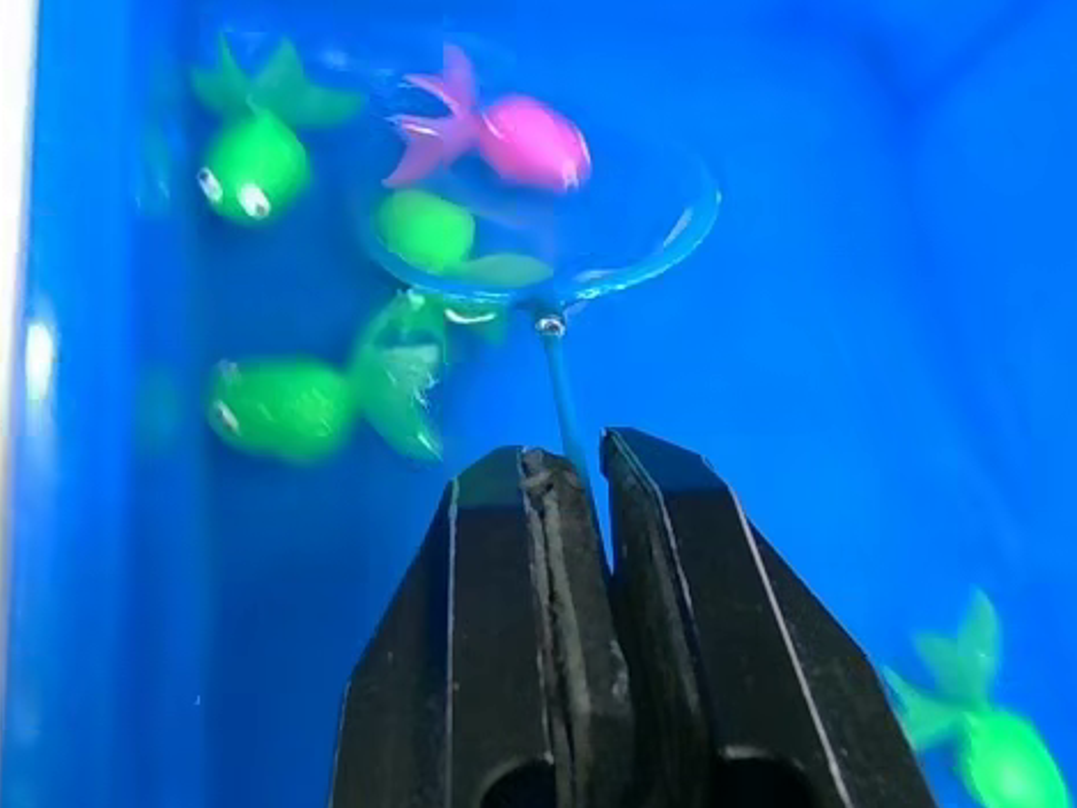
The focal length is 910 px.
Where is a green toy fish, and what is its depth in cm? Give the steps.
Location: (253, 171)
Edge pixels: (190, 79), (311, 171)
Span in pixels = √((311 − 190)² + (171 − 79)²) = 152 px
True span ≈ 3.1 cm
Distance = focal length × true span ÷ span in pixels = 910 × 3.1 ÷ 152 = 18.6 cm
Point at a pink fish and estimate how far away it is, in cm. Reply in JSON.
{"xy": [533, 148], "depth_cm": 18.7}
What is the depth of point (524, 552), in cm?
7.0
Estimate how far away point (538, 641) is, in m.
0.063
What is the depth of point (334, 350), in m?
0.173
